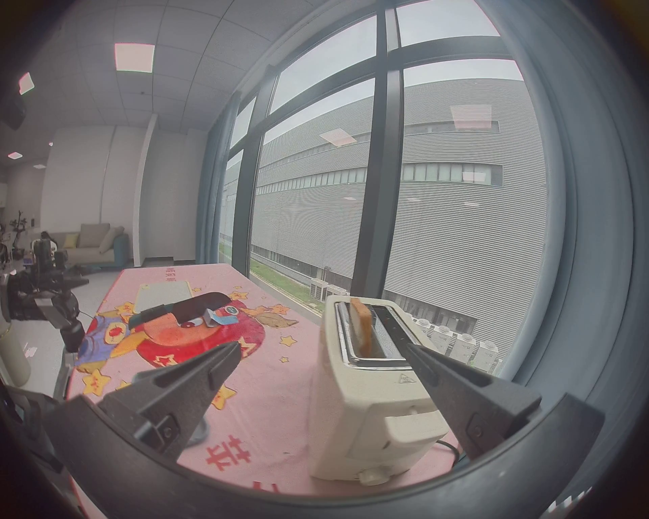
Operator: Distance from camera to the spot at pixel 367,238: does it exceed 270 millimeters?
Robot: Yes
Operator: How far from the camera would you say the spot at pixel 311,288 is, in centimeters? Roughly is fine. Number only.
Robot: 105
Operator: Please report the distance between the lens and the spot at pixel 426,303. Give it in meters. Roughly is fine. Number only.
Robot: 0.60
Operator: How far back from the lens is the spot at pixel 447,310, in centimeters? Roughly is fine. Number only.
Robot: 54
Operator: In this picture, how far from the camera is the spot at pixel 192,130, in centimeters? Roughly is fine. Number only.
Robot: 250
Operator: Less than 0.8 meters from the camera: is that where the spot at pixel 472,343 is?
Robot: Yes
